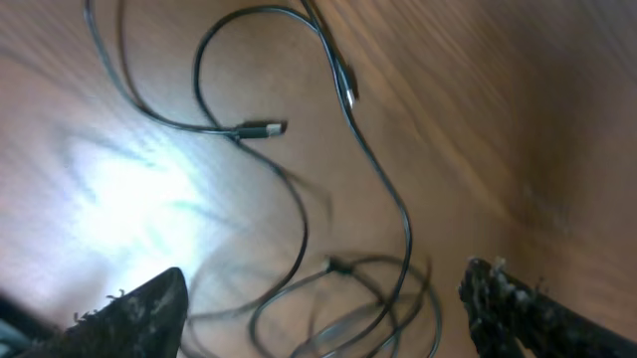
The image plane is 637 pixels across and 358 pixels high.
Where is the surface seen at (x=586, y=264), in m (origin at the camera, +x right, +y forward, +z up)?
(0.307, 0.362, -0.098)

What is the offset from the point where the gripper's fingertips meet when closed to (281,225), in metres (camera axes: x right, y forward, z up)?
(-0.034, 0.228, -0.013)

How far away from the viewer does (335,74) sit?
29.9cm

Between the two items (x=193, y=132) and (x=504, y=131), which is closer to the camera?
(x=193, y=132)

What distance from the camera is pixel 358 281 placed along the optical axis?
1.121 ft

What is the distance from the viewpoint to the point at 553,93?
1.057 feet

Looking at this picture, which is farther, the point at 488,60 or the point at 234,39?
the point at 488,60

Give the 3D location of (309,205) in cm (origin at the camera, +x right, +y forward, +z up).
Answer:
(-0.6, 32.1, -2.8)

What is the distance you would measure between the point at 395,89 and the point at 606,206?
27.2 centimetres

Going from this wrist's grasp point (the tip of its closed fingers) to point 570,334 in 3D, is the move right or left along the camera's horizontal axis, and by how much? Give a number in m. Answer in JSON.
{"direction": "right", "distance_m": 0.047}

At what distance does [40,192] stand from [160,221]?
0.362 feet

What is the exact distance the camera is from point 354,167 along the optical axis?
0.32 meters

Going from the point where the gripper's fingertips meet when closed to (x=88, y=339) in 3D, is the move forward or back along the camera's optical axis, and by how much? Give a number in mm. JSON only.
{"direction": "back", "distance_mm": 36}

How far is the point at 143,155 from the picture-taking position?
0.30m

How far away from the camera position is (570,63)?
318 mm

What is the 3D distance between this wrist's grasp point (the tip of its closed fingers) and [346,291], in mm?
265

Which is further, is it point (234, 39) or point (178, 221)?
point (178, 221)

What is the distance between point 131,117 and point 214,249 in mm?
145

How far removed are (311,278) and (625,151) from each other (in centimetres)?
36.0

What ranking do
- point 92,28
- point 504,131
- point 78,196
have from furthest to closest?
point 504,131
point 78,196
point 92,28

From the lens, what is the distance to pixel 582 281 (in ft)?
1.20

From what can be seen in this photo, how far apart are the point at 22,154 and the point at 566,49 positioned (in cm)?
52.3

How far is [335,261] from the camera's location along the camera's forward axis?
33.5cm

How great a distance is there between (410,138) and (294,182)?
122mm

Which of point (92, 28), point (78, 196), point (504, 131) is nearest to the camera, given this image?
point (92, 28)

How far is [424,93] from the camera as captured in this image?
0.31m

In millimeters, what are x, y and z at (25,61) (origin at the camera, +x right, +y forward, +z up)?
(-249, 276, 100)
